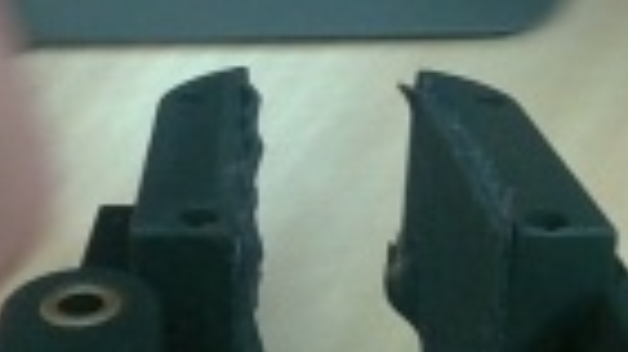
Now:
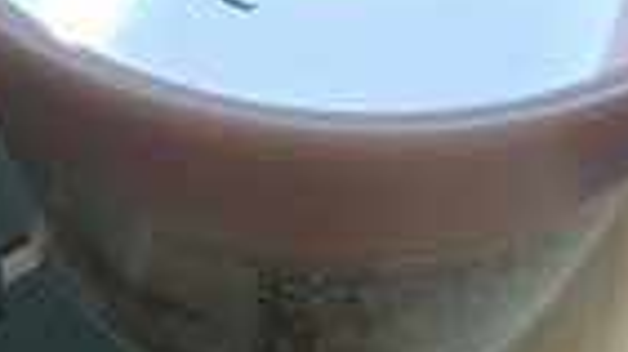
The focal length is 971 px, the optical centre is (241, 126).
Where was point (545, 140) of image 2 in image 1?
out of view
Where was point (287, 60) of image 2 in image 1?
out of view
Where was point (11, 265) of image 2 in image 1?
out of view
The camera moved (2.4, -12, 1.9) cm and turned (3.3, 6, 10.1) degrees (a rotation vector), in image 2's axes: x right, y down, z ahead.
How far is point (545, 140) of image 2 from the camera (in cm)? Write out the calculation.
Match in image 1: out of view, so can't triangulate
Estimated depth ≈ 6.5 cm
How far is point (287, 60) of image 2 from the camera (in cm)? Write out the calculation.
Match in image 1: out of view, so can't triangulate
Estimated depth ≈ 6.5 cm
